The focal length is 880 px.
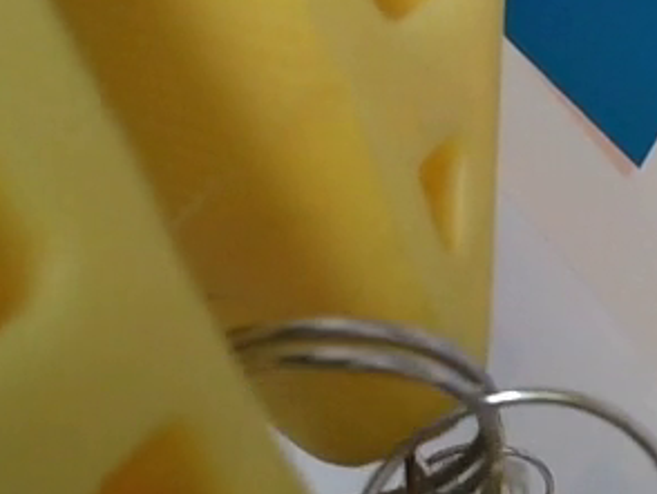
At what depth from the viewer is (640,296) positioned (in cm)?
75.0

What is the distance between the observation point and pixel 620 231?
0.760 meters

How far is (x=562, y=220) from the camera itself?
32.29 inches

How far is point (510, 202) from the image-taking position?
0.873 m

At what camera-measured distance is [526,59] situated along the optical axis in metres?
0.833

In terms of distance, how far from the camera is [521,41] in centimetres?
83.3
